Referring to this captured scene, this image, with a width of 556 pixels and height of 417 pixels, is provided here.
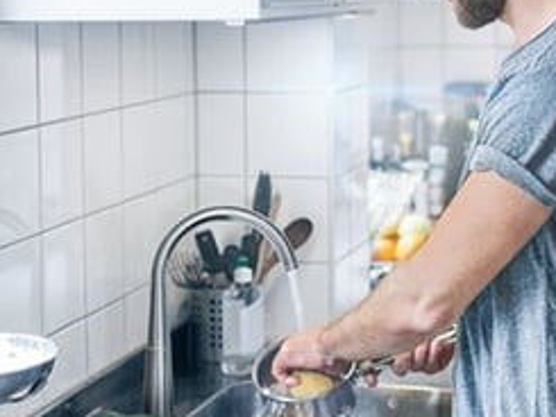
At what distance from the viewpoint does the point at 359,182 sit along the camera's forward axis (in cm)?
333

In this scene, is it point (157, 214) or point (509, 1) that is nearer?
point (509, 1)

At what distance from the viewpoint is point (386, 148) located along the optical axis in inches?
175

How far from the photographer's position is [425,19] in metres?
4.59

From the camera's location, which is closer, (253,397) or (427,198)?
(253,397)

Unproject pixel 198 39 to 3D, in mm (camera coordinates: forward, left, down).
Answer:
(3041, 141, -302)

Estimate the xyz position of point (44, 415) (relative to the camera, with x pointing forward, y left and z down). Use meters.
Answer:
(2.41, 0.33, 0.29)

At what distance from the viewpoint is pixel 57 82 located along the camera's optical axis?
2.46 metres

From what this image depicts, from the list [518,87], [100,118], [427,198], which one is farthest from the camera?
[427,198]

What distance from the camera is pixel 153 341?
104 inches

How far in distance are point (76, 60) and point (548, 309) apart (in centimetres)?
91

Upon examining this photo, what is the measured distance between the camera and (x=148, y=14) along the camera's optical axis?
2.21 meters

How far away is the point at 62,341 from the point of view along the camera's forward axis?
8.18 ft

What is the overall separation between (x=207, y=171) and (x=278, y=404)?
34.3 inches

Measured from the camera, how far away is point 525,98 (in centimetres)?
187

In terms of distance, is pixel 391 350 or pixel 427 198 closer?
pixel 391 350

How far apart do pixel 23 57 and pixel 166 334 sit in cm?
53

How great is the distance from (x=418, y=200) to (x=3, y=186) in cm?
220

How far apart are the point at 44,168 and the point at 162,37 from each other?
53 centimetres

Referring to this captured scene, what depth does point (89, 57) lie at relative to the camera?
2.56 metres

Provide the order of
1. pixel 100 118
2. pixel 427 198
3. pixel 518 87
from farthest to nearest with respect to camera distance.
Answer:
pixel 427 198 → pixel 100 118 → pixel 518 87

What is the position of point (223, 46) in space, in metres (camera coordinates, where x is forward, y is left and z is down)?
(3.02, 0.10, -0.29)

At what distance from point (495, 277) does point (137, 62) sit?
1.00 m
